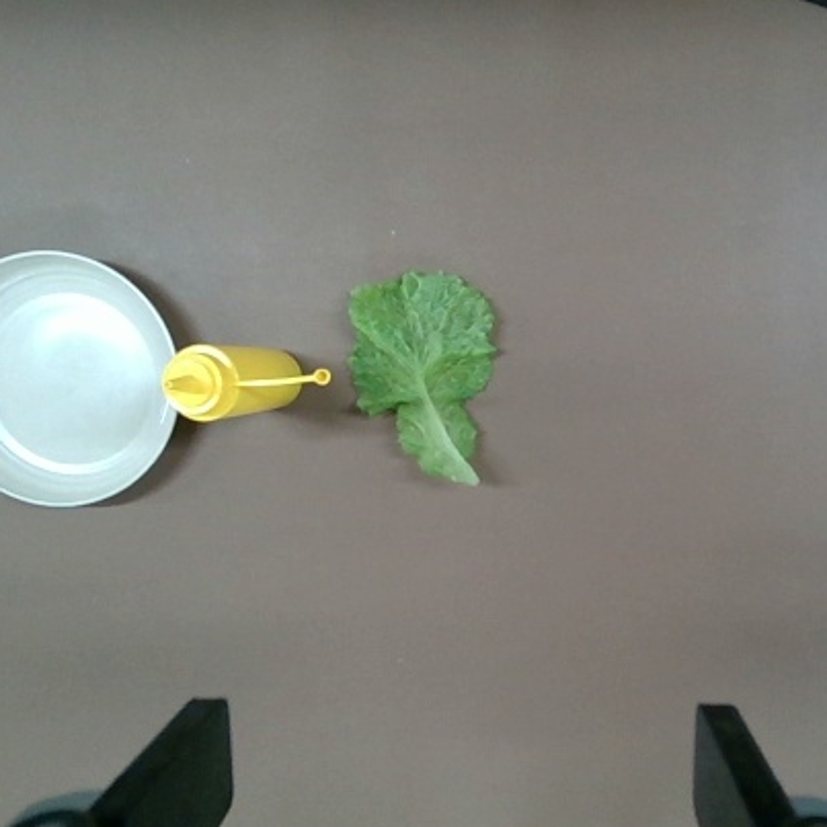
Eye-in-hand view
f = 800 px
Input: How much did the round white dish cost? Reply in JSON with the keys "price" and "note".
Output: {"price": null, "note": "The photo can't show what it cost."}
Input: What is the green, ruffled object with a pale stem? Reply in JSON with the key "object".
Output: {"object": "lettuce leaf"}
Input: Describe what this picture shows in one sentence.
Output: A white plate, a yellow squeeze bottle and a green lettuce leaf are on a plain brownish-grey surface, with two dark gripper fingers at the bottom edge.
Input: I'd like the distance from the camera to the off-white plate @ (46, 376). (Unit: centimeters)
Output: approximately 62.8 cm
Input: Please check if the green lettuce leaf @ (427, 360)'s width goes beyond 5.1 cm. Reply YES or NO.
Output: YES
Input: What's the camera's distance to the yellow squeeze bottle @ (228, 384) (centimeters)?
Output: approximately 48.3 cm
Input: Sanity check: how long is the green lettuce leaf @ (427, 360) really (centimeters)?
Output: approximately 15.2 cm
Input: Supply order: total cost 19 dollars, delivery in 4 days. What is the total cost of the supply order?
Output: 19 dollars
